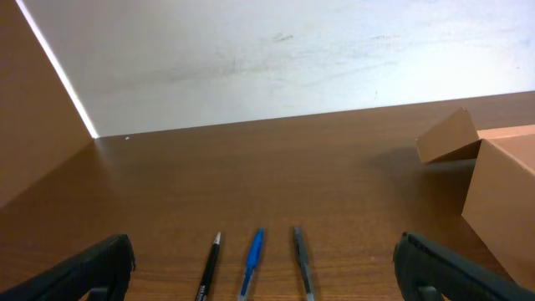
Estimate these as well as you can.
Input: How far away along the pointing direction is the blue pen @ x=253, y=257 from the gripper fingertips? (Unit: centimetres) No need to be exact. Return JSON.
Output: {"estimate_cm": 14}
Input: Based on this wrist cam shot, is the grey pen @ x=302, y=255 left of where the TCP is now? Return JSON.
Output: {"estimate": false}
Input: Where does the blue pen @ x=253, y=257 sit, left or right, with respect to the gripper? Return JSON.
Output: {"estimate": "left"}
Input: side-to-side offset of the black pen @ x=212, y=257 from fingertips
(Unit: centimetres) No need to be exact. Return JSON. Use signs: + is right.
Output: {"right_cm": -6}
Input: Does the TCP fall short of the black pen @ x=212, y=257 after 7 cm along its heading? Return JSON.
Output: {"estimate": true}
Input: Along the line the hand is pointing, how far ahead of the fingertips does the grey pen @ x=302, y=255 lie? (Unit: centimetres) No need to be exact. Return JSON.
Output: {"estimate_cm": 13}
